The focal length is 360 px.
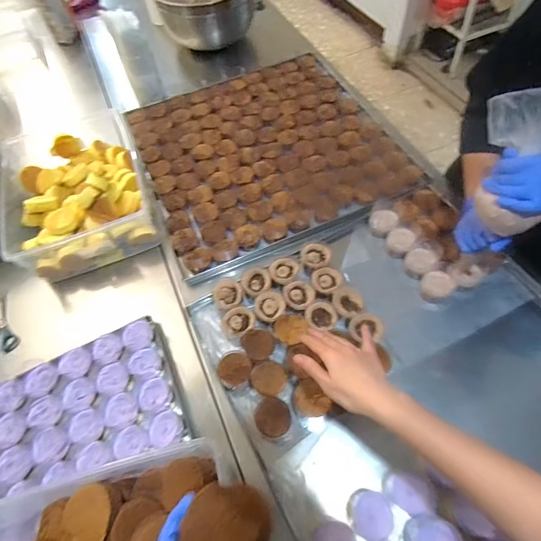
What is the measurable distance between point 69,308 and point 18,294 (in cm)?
12.8

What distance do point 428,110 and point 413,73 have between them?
1.017 feet

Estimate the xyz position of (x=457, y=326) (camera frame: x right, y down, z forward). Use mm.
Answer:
(346, 103, 674)

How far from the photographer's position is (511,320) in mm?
672

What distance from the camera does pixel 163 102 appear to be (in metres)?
1.03

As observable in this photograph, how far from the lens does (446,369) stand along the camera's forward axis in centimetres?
65.1

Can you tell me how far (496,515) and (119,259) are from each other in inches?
29.48

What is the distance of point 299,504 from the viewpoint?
21.13 inches

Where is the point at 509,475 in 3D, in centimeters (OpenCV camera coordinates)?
(22.0, 18.8, 33.6)

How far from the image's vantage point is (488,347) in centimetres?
66.8

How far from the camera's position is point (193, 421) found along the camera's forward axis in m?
0.61

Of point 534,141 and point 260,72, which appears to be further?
point 260,72

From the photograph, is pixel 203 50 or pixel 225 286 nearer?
pixel 225 286

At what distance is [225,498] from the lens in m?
0.31

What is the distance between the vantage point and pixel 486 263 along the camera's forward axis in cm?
69.7

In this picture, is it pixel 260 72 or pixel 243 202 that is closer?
pixel 243 202

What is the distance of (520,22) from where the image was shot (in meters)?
0.61

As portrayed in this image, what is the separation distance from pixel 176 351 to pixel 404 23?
220.4 centimetres

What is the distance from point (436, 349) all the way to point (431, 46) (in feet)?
6.72

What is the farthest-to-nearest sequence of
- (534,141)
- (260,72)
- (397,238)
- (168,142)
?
(260,72) > (168,142) > (397,238) > (534,141)

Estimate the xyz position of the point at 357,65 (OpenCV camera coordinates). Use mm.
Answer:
(559, -1323, 2352)

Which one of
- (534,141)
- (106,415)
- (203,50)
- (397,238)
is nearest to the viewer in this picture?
(534,141)

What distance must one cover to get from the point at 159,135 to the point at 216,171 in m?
0.20
